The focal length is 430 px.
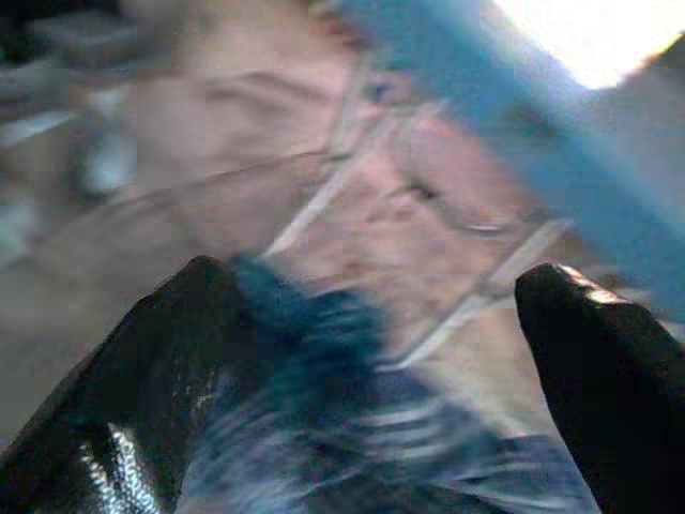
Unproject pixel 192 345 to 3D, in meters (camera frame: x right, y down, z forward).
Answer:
(-0.026, 0.016, 0.074)

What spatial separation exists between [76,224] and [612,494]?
38.35 inches

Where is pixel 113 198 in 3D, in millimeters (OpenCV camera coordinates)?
(-484, -113, 912)

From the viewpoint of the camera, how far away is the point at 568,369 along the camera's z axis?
0.078 m

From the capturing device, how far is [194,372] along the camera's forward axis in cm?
7.6

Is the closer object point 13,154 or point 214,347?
point 214,347

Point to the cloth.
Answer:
(321, 428)

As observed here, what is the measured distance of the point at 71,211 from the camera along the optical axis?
862 millimetres

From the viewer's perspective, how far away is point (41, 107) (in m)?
0.810

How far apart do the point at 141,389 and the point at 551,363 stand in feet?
0.239

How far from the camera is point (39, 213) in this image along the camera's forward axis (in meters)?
0.792

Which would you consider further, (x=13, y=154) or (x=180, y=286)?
(x=13, y=154)

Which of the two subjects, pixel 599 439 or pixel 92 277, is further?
pixel 92 277

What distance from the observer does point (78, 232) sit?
2.779 ft

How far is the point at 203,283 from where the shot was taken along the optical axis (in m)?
0.085

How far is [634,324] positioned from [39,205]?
39.11 inches

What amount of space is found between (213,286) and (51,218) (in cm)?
93.2

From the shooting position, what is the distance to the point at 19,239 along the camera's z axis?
76.8cm
